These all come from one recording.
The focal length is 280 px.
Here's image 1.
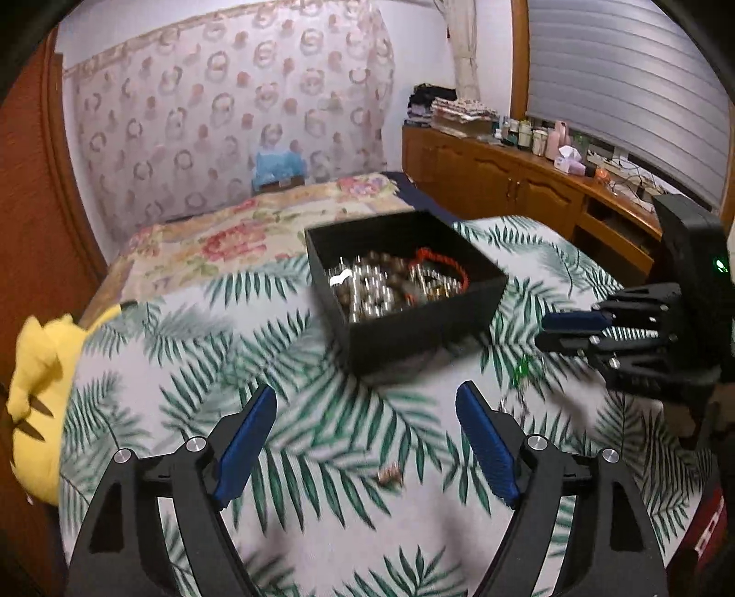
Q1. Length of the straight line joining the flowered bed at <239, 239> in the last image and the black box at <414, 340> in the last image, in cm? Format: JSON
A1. {"estimate_cm": 96.4}

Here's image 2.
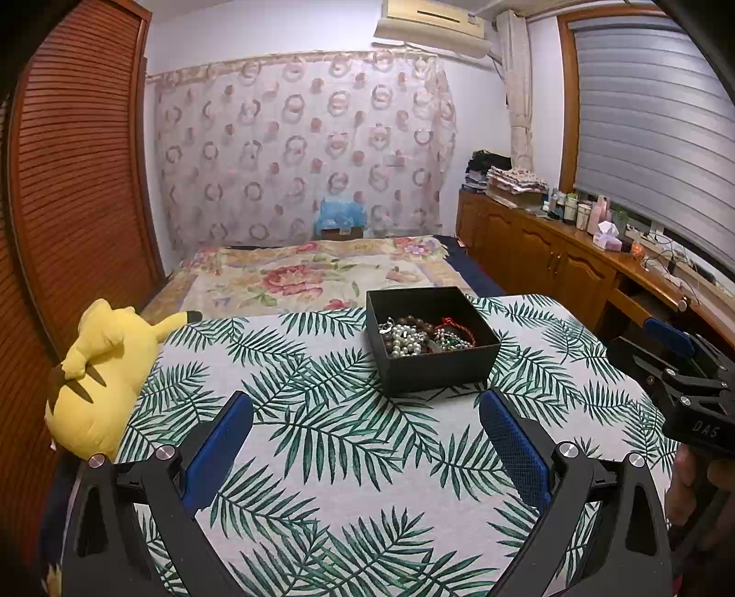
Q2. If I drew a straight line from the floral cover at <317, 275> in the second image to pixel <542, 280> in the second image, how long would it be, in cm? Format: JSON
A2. {"estimate_cm": 122.1}

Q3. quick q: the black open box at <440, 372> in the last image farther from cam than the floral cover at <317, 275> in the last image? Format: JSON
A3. {"estimate": false}

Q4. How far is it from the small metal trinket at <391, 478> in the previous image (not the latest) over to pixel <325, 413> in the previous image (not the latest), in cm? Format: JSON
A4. {"estimate_cm": 6.2}

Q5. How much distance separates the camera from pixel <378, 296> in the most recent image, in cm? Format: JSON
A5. {"estimate_cm": 36.3}

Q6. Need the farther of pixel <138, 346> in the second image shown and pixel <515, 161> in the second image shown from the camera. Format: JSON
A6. {"estimate": "pixel <515, 161> in the second image shown"}

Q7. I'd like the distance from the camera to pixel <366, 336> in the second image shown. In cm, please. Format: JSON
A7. {"estimate_cm": 37.6}

